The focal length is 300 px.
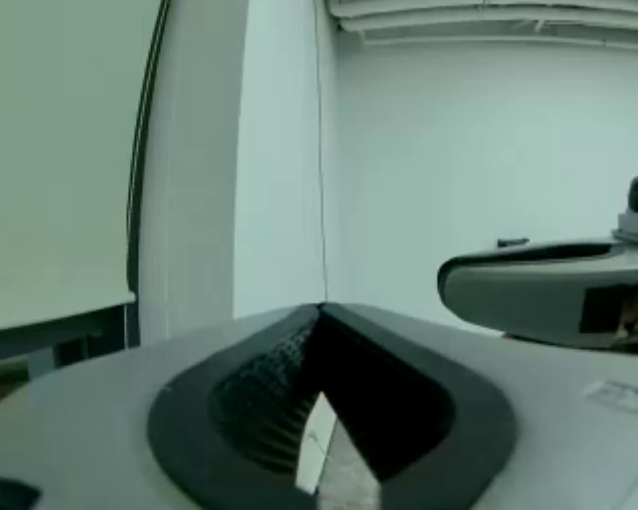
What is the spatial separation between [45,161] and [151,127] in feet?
0.833

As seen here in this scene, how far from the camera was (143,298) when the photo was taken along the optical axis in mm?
597

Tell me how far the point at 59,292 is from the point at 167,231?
0.740 ft

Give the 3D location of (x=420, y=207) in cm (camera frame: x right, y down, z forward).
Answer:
(64.8, -28.1, 187.5)

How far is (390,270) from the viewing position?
77.53 inches

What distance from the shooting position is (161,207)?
22.08 inches

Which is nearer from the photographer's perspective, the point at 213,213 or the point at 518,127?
the point at 213,213

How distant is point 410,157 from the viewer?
6.020 ft

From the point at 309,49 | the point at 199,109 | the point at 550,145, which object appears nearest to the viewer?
the point at 199,109

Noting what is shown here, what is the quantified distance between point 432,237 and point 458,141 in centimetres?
64.8

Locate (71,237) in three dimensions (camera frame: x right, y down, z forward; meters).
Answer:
(-0.405, -0.004, 0.420)

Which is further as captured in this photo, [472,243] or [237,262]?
[472,243]

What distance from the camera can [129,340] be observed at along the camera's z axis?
0.592 metres

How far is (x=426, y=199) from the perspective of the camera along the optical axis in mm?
1861

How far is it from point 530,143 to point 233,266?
2047 millimetres

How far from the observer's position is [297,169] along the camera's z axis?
913 mm

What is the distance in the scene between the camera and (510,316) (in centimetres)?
12.4

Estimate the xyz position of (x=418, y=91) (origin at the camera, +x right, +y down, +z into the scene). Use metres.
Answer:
(0.683, -1.053, 1.755)

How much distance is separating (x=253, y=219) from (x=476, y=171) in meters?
1.694

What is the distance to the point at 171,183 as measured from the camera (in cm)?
55.0

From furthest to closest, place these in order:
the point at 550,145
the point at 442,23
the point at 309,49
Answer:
the point at 550,145 > the point at 442,23 > the point at 309,49

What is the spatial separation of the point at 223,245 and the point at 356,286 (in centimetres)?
155.0

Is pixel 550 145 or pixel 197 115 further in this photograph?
pixel 550 145
